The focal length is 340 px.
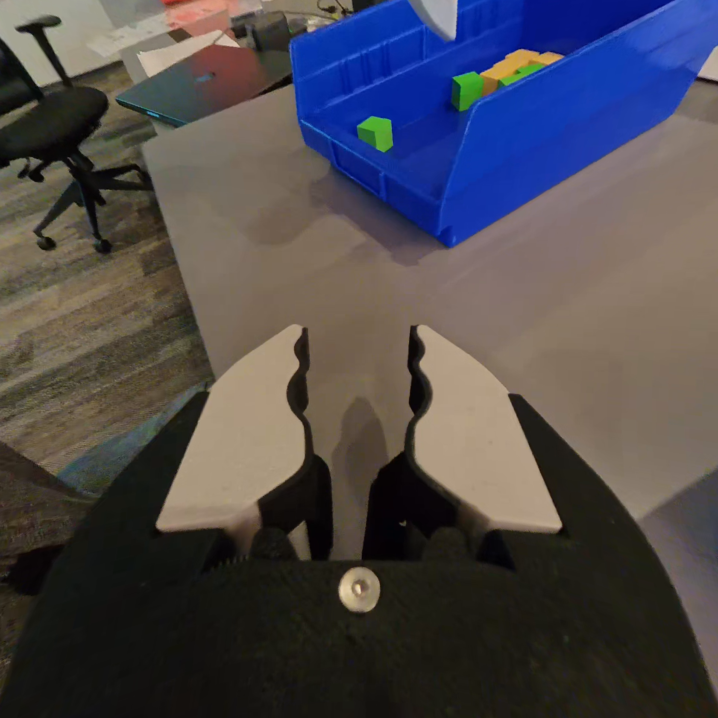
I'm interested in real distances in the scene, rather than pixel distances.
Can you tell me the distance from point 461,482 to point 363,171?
266mm

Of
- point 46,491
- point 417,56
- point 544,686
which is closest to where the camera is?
point 544,686

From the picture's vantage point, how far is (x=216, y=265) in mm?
297

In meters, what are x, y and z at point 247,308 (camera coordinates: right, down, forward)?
(-0.085, -0.039, 0.262)

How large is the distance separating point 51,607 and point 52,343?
69.30 inches

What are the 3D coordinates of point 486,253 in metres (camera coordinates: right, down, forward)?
(0.095, -0.080, 0.255)

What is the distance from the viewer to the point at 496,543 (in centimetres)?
6.2

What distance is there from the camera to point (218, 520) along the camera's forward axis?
0.208 ft

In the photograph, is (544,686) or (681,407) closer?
(544,686)

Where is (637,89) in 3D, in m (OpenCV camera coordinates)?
(0.201, -0.195, 0.244)

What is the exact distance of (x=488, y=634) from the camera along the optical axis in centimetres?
4.6

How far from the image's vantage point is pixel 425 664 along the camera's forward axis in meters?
0.044

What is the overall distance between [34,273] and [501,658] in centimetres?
230.9

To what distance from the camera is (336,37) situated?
0.295 metres

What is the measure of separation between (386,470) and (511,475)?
11.5 cm

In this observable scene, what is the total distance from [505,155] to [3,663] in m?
0.365

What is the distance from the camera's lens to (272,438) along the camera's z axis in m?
0.079

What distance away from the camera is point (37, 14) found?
9.961 feet

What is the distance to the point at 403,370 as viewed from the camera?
8.31 inches

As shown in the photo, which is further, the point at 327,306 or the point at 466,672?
the point at 327,306

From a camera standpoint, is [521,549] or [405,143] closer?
[521,549]

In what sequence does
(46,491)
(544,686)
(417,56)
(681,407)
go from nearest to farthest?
1. (544,686)
2. (681,407)
3. (46,491)
4. (417,56)
